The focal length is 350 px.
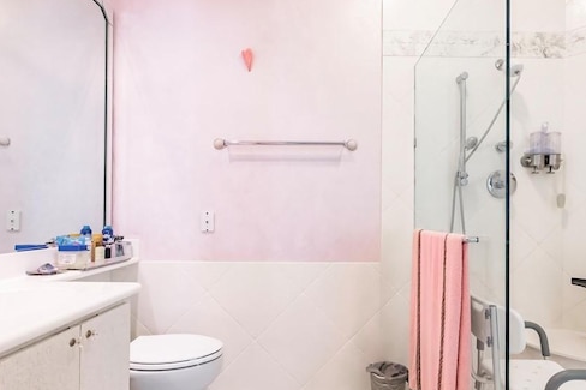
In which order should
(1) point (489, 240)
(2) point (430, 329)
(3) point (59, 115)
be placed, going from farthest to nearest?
1. (3) point (59, 115)
2. (2) point (430, 329)
3. (1) point (489, 240)

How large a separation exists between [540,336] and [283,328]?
121 cm

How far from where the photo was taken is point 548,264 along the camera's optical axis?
179 cm

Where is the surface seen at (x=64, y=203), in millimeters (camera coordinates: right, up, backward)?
(-994, -42, -1638)

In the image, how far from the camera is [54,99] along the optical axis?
64.2 inches

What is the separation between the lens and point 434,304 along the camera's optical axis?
4.09 feet

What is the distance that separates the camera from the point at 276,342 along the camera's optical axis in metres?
1.84

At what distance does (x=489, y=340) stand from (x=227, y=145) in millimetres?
1512

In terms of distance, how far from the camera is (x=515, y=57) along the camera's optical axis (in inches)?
75.0

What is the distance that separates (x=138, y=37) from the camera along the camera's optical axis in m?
2.02

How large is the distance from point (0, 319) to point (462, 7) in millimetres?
1647

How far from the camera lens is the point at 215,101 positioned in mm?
1966

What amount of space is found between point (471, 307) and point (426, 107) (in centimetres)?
99

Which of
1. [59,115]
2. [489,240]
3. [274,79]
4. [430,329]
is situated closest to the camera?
[489,240]

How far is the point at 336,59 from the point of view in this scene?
6.29 feet

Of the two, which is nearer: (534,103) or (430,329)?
(430,329)

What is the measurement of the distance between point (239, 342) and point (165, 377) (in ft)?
1.89

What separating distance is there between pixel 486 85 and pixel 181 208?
154cm

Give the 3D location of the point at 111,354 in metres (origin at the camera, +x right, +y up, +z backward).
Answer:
(-0.52, -0.46, -1.03)

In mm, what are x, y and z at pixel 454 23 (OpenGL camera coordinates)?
(636, 670, -1361)

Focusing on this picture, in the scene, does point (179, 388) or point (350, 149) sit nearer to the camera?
point (179, 388)

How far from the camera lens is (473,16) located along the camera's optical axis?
117 centimetres

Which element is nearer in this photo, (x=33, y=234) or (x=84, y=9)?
(x=33, y=234)
